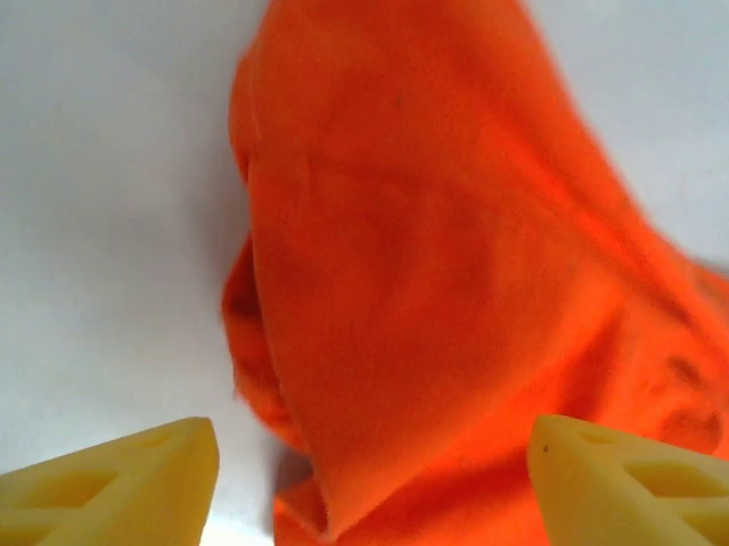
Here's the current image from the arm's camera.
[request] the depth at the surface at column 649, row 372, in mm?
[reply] Depth: 202 mm.
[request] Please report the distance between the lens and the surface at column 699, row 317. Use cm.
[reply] It's about 20.9 cm away.
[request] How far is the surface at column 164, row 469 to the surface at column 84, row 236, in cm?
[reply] My estimate is 8.4 cm.
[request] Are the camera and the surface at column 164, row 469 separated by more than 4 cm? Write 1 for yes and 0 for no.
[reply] 1
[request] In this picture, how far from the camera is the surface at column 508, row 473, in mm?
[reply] It's 176 mm away.
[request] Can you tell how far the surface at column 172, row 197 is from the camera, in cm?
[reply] Close to 13.6 cm.
